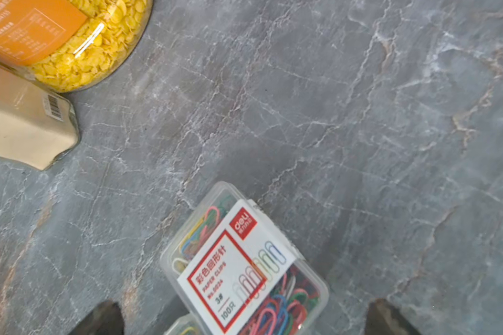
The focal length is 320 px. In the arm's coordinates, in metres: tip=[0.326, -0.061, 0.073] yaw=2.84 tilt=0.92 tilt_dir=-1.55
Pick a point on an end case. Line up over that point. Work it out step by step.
End case: at (243, 283)
Where the gripper would land: (285, 305)
Error right in the image ≈ -0.017 m
Error up in the image ≈ 0.007 m
Image right, in the arm's axes = (cos(yaw), sin(yaw)) = (cos(2.84), sin(2.84)) = (-0.955, 0.297)
Image up, in the arm's axes = (-sin(yaw), cos(yaw)) = (-0.297, -0.955)
Move = error right × image right + error up × image up = -0.017 × (-0.955, 0.297) + 0.007 × (-0.297, -0.955) = (0.014, -0.012) m
Goal = tip + move = (0.326, -0.061) + (0.014, -0.012) = (0.340, -0.073) m
Length of the move = √(0.014² + (-0.012)²) = 0.018 m
Lined up before moving (within 0.02 m)? 0.018 < 0.02, so yes
